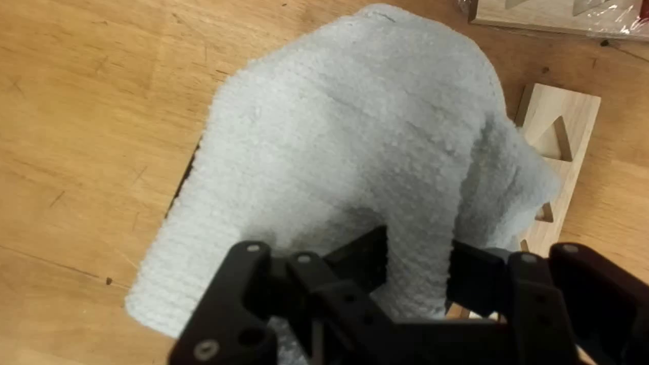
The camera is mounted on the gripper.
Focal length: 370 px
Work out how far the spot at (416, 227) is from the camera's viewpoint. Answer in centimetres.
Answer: about 13.7 centimetres
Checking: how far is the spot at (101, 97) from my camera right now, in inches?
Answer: about 11.2 inches
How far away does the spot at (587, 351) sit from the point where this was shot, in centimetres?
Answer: about 10.6 centimetres
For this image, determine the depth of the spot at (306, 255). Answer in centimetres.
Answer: about 12.3 centimetres
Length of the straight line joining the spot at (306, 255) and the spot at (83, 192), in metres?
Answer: about 0.251 metres
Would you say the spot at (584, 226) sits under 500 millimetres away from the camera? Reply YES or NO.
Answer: YES
